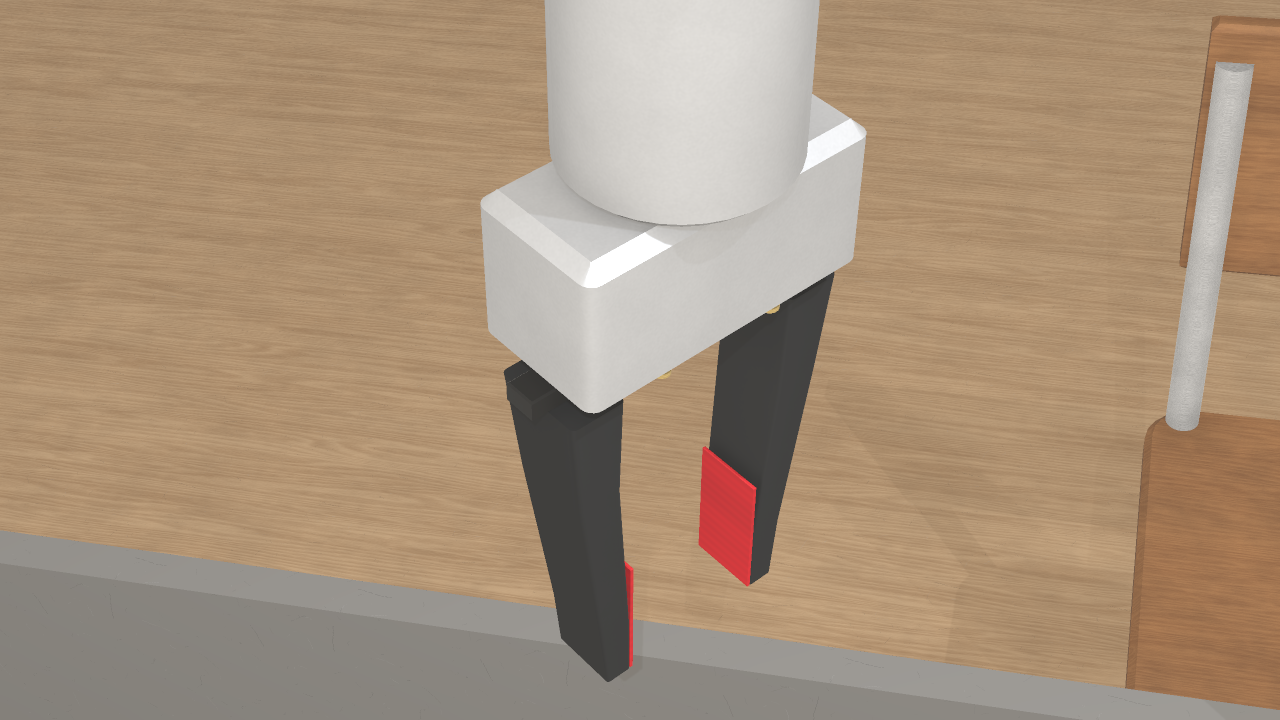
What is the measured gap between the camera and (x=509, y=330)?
1.462 ft

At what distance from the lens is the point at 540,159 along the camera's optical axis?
9.613ft

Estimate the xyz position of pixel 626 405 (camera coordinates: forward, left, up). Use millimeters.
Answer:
(2492, 17, -57)

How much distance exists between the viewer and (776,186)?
0.419 meters

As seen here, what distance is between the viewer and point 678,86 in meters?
0.390

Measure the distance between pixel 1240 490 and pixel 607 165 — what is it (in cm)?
135.5

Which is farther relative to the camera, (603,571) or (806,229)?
(603,571)

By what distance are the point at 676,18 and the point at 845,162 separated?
0.082 metres

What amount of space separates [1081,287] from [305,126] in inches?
47.22

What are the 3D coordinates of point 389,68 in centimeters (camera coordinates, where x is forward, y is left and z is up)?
(315.6, 39.7, 46.2)

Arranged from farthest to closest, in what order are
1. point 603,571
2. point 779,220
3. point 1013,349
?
1. point 1013,349
2. point 603,571
3. point 779,220

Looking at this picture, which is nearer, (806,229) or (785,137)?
(785,137)

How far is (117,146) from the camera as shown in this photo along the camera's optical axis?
3.029 meters

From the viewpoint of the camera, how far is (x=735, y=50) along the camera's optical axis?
0.387 m

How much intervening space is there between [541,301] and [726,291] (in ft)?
0.143

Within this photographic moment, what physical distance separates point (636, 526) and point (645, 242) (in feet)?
6.300

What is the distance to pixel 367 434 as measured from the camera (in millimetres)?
2480

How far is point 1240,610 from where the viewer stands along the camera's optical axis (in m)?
1.555

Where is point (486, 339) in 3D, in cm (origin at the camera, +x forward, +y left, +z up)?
(261.2, 20.1, 2.7)

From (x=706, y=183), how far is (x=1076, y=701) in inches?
18.76

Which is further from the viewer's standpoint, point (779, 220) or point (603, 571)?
point (603, 571)

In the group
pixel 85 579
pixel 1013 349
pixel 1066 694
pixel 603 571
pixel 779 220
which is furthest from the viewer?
pixel 1013 349

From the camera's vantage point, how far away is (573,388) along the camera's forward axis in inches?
17.11
